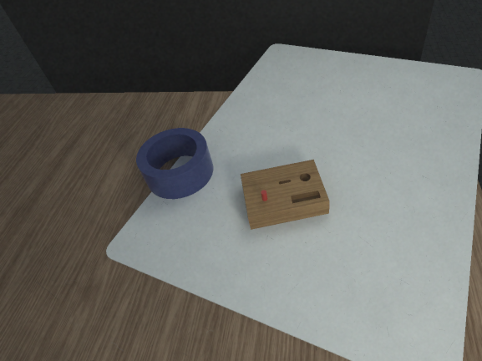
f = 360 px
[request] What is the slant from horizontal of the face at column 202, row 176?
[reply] ~90°
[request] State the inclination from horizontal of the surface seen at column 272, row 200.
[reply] ~0°
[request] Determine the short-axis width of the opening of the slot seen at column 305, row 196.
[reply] ~1.3 centimeters
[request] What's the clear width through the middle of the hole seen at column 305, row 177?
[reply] ~1.5 centimeters
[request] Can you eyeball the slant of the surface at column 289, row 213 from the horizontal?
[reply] ~89°
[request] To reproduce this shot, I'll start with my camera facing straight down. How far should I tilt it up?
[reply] ~42°
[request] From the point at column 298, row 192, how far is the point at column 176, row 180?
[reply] ~17.3 centimeters
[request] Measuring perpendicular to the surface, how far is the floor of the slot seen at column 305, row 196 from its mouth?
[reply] ~1.0 centimeters
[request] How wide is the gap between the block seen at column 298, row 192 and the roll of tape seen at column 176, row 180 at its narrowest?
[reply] ~5.5 centimeters
